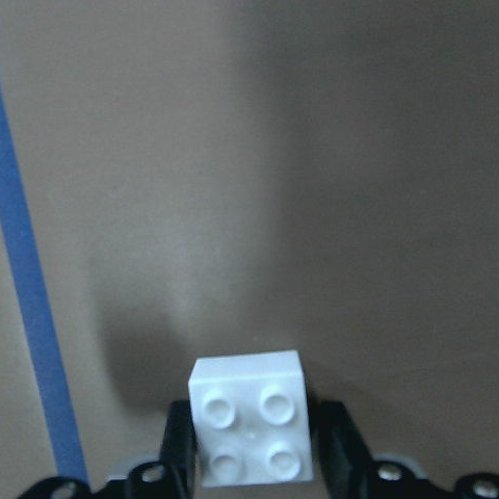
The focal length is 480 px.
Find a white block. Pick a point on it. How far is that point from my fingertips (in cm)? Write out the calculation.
Where the fingertips would meet: at (260, 424), depth: about 16.0 cm
White block: at (248, 410), depth: about 13.6 cm
Forward = object depth - fingertip depth = 13.6 - 16.0 = -2.4 cm
Right of the fingertips: about -0.5 cm
Down from the fingertips: about -1.3 cm
Distance = sqrt(forward^2 + right^2 + down^2) = sqrt((-2.4)^2 + (-0.5)^2 + (-1.3)^2) = 2.8 cm
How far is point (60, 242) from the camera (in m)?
0.154
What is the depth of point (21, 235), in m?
0.155
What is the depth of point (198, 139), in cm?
14.7
